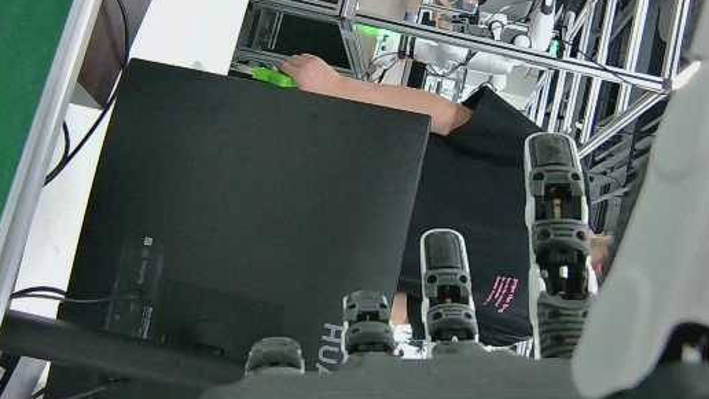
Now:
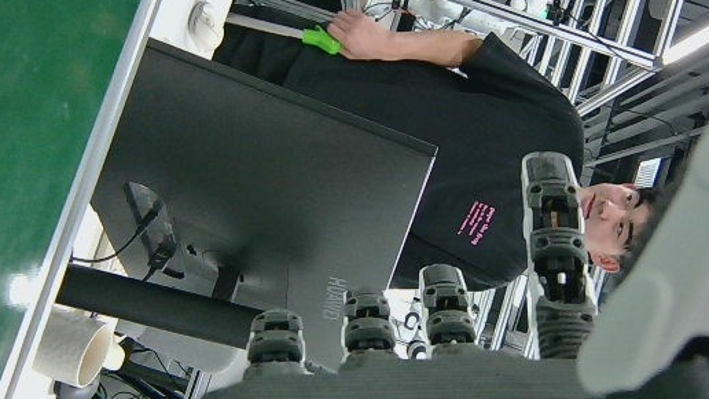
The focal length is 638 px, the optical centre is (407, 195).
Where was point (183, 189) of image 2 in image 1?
[173, 249]
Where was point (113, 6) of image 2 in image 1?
[16, 67]
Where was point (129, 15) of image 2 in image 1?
[40, 76]
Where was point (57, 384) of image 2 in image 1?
out of view
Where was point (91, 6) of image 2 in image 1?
out of view
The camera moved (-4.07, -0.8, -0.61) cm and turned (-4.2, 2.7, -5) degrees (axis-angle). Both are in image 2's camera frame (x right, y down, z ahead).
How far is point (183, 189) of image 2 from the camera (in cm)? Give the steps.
Same point in image 1: (173, 249)
Lens distortion: small
Without the rotation = (173, 249) rotated by (4.2, -2.7, 5) degrees = (137, 180)
Parallax in x = 137 - 183 = -46 px
Pixels from centre = 137 - 407 = -270 px
Depth = (focal length × move right - pixels from centre × move ahead) / parallax = (638 × (-4.07) - (-270) × (-0.61)) / (-46) = (-2596.66 - 164.7) / (-46) = -2761.36 / (-46) = 60.0 cm
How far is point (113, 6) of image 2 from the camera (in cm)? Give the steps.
Same point in image 1: (16, 67)
Lens distortion: small
Without the rotation = (16, 67) rotated by (4.2, -2.7, 5) degrees = (-19, -24)
Parallax in x = -19 - 113 = -132 px
Pixels from centre = -19 - 407 = -426 px
Depth = (focal length × move right - pixels from centre × move ahead) / parallax = (638 × (-4.07) - (-426) × (-0.61)) / (-132) = (-2596.66 - 259.86) / (-132) = -2856.52 / (-132) = 21.6 cm
